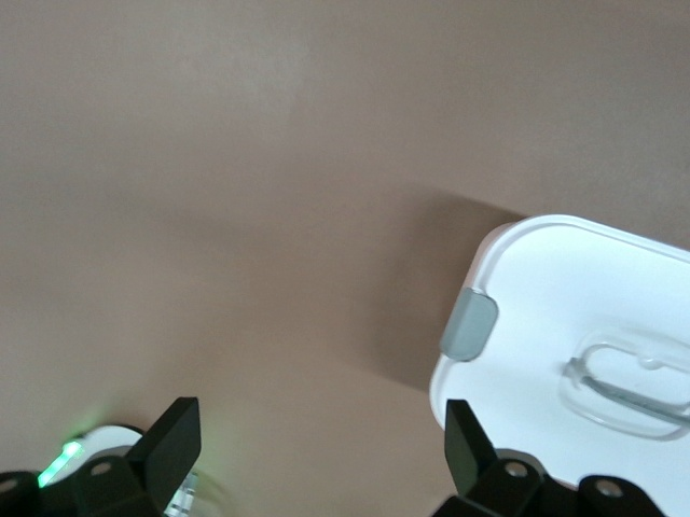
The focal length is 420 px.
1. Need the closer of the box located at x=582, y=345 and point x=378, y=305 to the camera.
The box located at x=582, y=345 is closer.
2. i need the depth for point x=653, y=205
Approximately 47 centimetres.
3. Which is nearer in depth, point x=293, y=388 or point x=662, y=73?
Closer: point x=662, y=73
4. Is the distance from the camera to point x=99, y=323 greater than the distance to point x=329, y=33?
yep
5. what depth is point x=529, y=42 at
Maybe 45 centimetres.
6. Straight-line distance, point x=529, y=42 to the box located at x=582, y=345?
It comes to 32 centimetres.
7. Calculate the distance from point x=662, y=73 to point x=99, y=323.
About 77 centimetres, straight-line.
